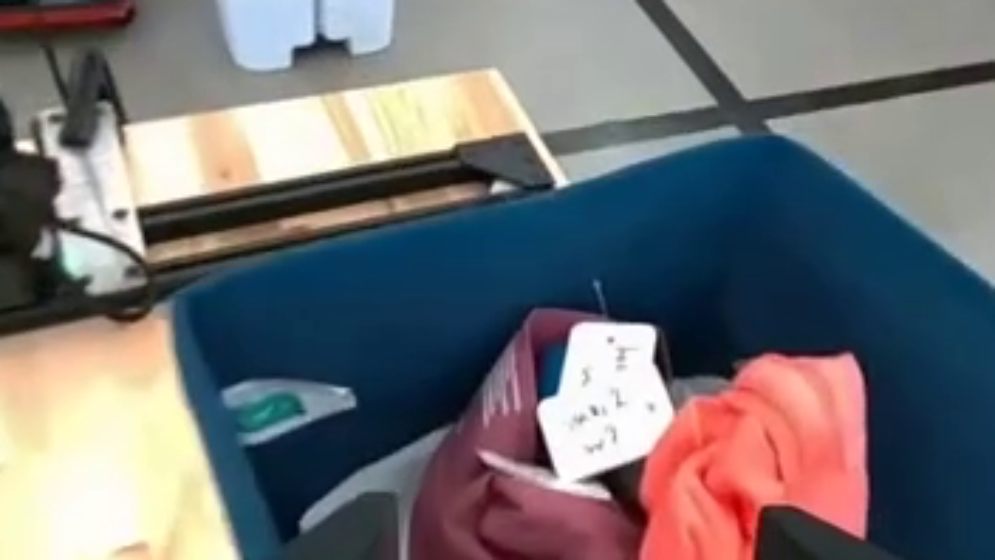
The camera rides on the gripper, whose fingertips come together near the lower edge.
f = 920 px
(1) For the white tag at pixel (609,397), what's the left/right correction for the gripper?
Solution: Right by 3.1 cm.
(2) After a 38 cm push forward along its pointing axis, is the end effector still shy of the white tag at pixel (609,397)?
Solution: No.
